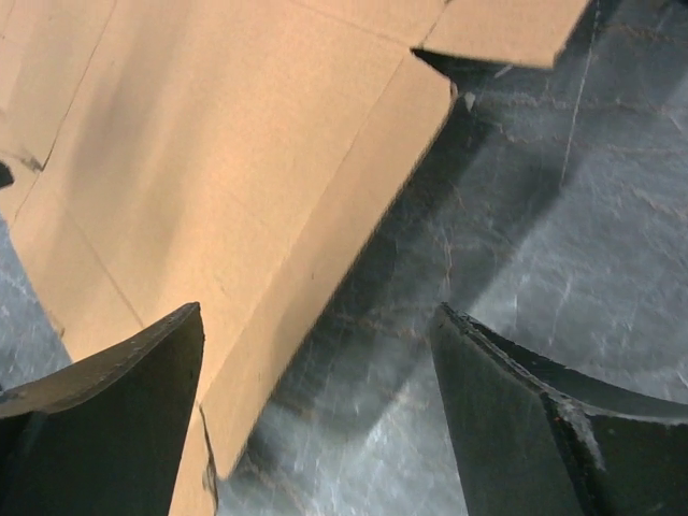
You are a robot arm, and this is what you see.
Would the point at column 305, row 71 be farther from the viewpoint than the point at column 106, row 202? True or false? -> False.
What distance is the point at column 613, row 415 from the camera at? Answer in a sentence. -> The z-distance from the camera to the point at column 613, row 415 is 0.061 m.
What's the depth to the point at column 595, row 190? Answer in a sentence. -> The camera sees the point at column 595, row 190 at a depth of 0.174 m.
